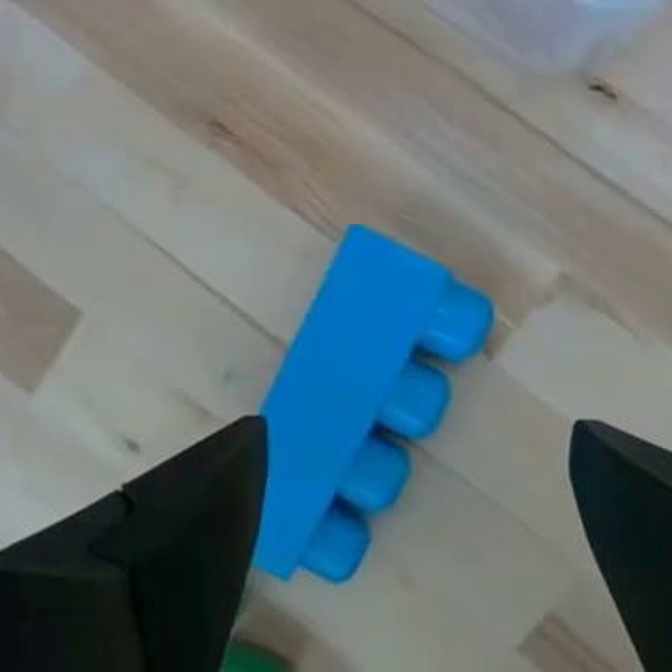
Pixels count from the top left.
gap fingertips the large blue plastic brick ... 105 mm
